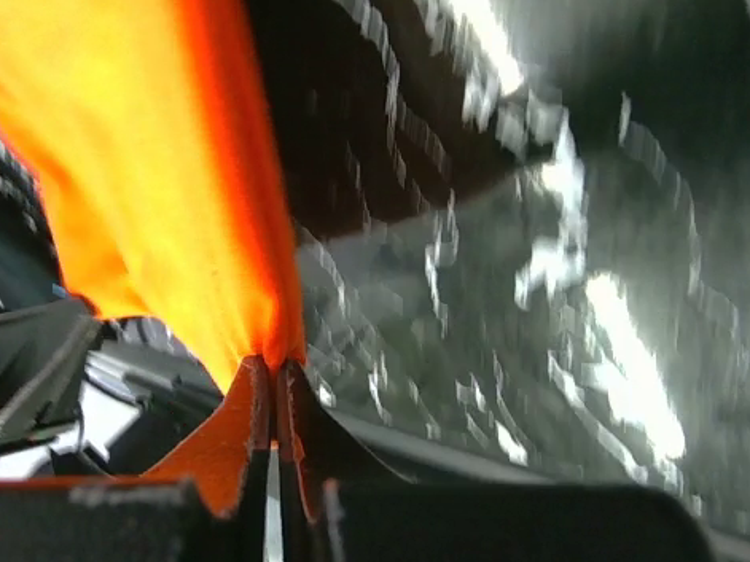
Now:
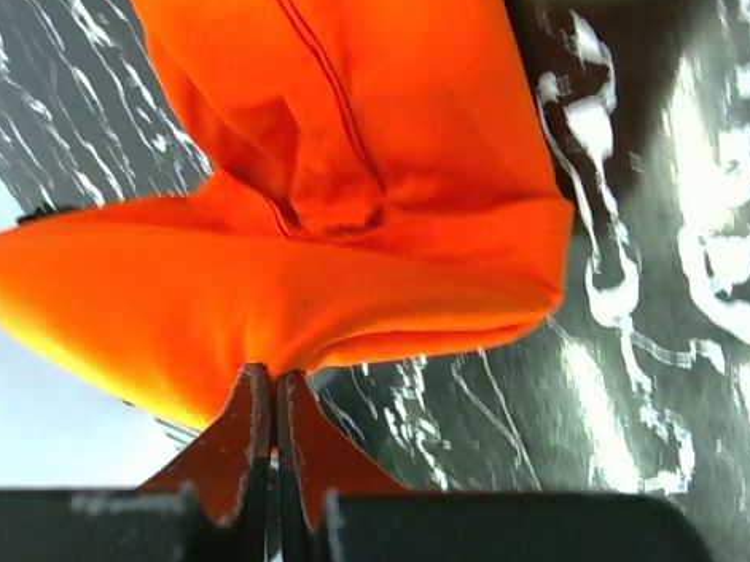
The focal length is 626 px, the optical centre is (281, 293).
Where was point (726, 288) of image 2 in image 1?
out of view
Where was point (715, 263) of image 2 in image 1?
out of view
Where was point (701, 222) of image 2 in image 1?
out of view
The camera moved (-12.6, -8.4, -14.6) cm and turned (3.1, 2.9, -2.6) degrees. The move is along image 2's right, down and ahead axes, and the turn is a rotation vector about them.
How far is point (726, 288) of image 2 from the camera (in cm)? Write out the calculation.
Match in image 1: out of view, so can't triangulate
Depth by eye ~ 21.0 cm
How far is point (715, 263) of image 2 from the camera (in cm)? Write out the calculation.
Match in image 1: out of view, so can't triangulate
Depth by eye ~ 20.7 cm
